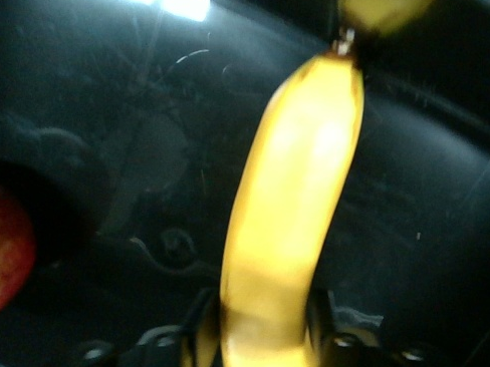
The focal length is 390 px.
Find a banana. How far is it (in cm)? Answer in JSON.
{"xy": [302, 149], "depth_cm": 11.8}
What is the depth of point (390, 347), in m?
0.183
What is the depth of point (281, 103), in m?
0.120
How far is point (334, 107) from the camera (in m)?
0.117
